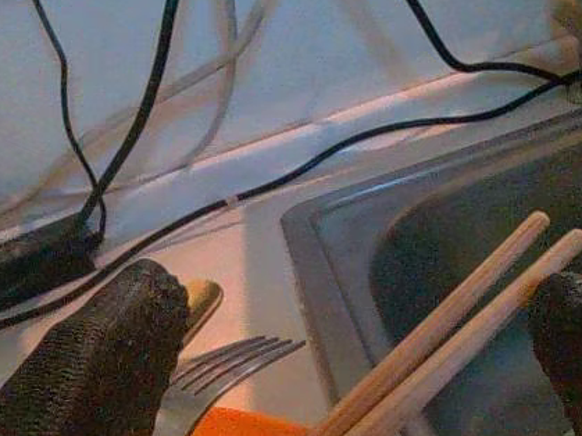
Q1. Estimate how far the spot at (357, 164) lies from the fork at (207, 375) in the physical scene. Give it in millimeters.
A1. 315 mm

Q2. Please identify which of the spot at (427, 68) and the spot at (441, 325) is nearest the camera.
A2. The spot at (441, 325)

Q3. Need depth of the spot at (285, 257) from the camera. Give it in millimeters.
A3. 362 mm

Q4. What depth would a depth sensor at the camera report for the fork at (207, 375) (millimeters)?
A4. 160 mm

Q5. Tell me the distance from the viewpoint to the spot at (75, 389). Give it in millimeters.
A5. 66 mm

